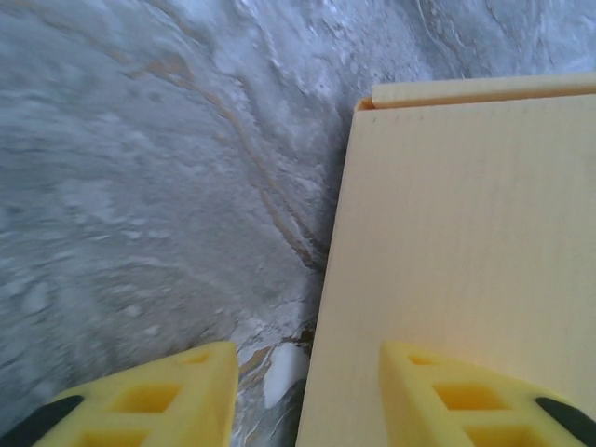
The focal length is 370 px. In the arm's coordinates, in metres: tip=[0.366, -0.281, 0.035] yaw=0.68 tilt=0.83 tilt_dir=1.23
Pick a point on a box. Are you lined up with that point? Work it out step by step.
Box: pixel (466, 233)
Going straight down, the gripper lands at: (263, 341)
Gap right in the image ≈ 0.031 m
Gap up in the image ≈ 0.032 m
Image right, in the arm's axes = (cos(yaw), sin(yaw)) = (cos(0.68), sin(0.68)) = (0.778, 0.629)
Image up, in the arm's axes = (-sin(yaw), cos(yaw)) = (-0.629, 0.778)
Move = gap right × image right + gap up × image up = 0.031 × (0.778, 0.629) + 0.032 × (-0.629, 0.778) = (0.004, 0.044) m
Goal = tip + move = (0.366, -0.281) + (0.004, 0.044) = (0.370, -0.237) m
Distance to move = √(0.004² + 0.044²) = 0.044 m
Lined up (within 0.02 m)? 0.044 ≥ 0.02, so no
